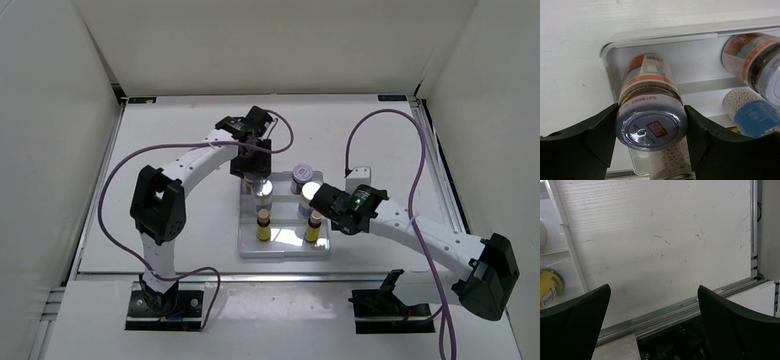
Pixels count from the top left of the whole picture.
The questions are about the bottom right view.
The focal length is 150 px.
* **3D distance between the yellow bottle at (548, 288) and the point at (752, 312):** 0.204 metres
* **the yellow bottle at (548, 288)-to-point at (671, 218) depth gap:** 0.096 metres
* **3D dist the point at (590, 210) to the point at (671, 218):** 0.134 metres
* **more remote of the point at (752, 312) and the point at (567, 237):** The point at (567, 237)
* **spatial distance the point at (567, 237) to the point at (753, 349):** 0.230 metres
